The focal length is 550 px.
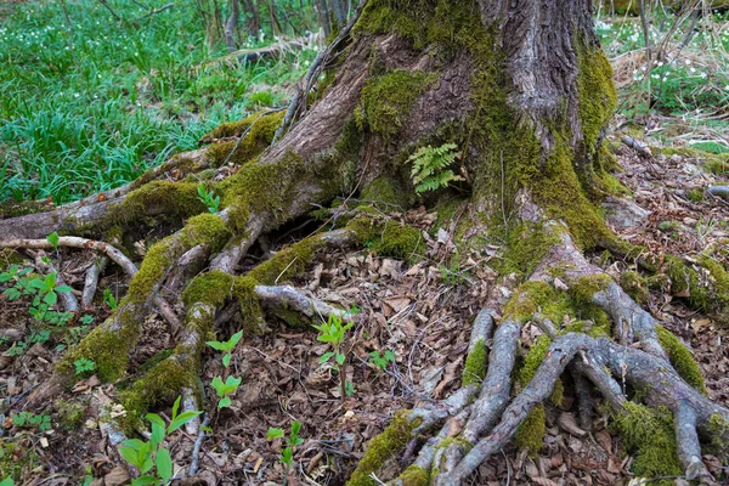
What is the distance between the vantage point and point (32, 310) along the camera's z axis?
318 centimetres

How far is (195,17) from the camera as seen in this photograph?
33.5 feet

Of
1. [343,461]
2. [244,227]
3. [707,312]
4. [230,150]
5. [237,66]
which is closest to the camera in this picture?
[343,461]

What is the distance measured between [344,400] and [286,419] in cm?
33

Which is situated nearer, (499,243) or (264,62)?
(499,243)

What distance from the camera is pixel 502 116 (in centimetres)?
365

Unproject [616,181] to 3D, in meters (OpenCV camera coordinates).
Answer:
(1.91, -0.46, 4.15)

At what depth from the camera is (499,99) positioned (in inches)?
142

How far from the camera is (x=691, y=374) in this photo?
8.91 ft

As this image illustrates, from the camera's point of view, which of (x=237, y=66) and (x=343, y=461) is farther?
(x=237, y=66)

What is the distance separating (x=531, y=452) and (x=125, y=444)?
1764 millimetres

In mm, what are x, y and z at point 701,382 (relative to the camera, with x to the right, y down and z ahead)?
(1660, 685, 2699)

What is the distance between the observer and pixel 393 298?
3.55 meters

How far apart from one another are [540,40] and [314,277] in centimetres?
212

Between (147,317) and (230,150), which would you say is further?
(230,150)

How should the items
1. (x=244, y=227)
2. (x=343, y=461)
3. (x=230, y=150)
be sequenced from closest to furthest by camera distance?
(x=343, y=461)
(x=244, y=227)
(x=230, y=150)

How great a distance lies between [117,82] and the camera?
288 inches

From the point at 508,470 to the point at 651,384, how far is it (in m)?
0.78

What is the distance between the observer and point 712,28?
24.0 feet

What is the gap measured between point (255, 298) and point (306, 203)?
1020mm

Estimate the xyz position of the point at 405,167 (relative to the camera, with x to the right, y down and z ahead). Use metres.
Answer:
(0.30, -0.56, 4.03)

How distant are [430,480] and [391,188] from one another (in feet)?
7.51

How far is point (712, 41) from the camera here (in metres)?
8.13
